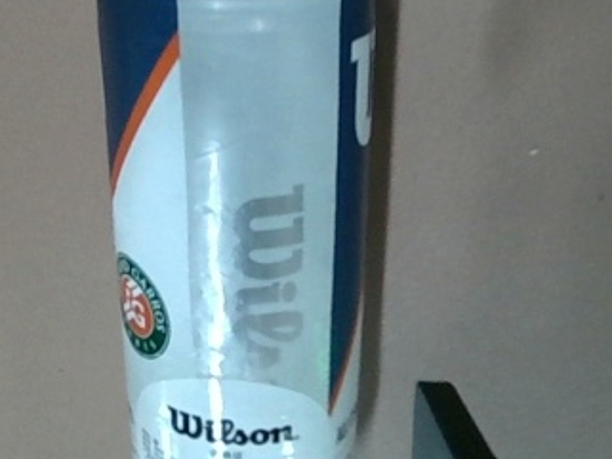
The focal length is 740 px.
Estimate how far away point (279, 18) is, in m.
0.163
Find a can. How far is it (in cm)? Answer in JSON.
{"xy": [235, 40], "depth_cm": 16.4}
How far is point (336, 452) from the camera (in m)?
0.220
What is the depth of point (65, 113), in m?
0.260
